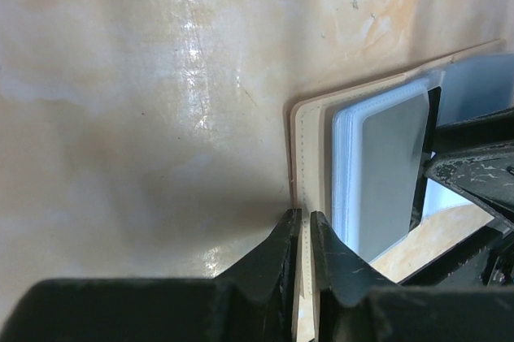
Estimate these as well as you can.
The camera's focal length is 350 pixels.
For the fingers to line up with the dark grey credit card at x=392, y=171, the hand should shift 0.043 meters to the right.
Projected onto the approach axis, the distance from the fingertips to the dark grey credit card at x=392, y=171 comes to 0.031 meters.
